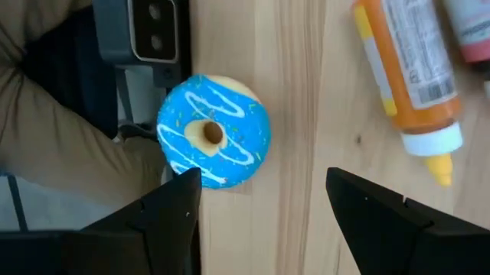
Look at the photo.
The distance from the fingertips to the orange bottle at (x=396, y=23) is 10.3 cm.
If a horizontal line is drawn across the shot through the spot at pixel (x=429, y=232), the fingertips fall above it.
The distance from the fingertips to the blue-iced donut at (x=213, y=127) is 8.3 cm.
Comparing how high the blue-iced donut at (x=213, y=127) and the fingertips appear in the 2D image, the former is higher.
